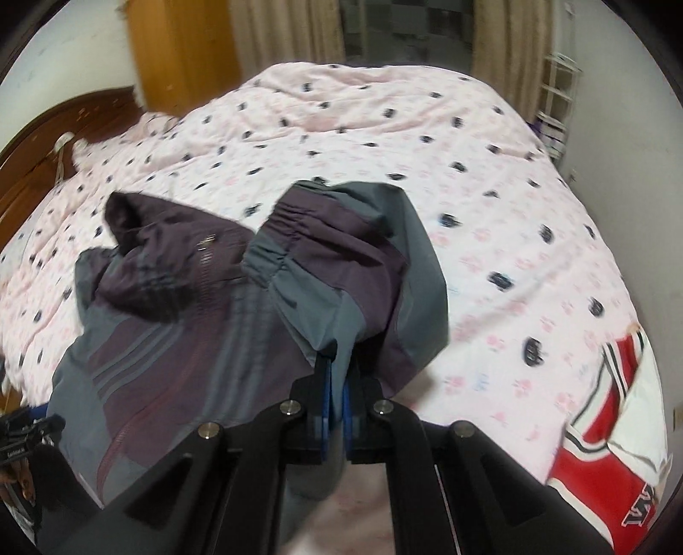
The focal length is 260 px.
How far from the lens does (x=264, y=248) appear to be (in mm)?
132

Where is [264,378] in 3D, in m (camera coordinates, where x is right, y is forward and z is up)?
(-0.060, 0.210, -0.078)

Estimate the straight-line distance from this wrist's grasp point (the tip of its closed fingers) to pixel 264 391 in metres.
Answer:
0.107

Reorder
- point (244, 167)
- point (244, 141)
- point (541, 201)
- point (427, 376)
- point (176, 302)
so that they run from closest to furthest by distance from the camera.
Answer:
1. point (427, 376)
2. point (176, 302)
3. point (541, 201)
4. point (244, 167)
5. point (244, 141)

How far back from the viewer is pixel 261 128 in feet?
2.139

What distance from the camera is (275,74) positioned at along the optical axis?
2.027 ft

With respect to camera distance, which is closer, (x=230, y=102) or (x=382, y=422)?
(x=382, y=422)

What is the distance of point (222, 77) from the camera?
1.334 metres

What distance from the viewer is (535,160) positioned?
448 millimetres

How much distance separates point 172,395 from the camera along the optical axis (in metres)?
0.202

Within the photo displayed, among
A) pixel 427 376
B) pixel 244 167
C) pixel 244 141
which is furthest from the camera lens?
pixel 244 141

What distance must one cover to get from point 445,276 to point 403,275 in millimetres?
189

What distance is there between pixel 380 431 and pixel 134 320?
315 millimetres

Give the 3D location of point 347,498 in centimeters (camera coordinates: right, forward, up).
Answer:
(1.0, 14.4, -15.3)

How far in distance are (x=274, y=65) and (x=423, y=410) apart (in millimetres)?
979

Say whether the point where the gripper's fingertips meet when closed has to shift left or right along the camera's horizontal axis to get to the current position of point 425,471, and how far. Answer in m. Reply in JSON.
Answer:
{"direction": "right", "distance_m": 0.020}

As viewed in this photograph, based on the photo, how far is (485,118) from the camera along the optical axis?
0.471 metres

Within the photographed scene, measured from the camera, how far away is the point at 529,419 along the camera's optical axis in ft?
0.543

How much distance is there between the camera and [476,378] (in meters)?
0.205

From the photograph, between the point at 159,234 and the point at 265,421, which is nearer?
the point at 265,421

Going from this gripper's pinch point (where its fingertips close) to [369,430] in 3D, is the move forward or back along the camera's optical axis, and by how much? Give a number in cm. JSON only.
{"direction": "back", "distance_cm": 6.2}

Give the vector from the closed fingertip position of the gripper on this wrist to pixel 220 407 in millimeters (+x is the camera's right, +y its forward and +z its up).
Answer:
(-100, 68, -68)

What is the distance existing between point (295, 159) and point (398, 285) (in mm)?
490

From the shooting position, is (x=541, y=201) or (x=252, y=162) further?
(x=252, y=162)

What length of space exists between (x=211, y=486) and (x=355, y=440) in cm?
4.1

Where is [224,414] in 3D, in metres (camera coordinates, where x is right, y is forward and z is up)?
(-0.095, 0.193, -0.110)

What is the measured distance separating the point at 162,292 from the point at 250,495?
25.7 centimetres
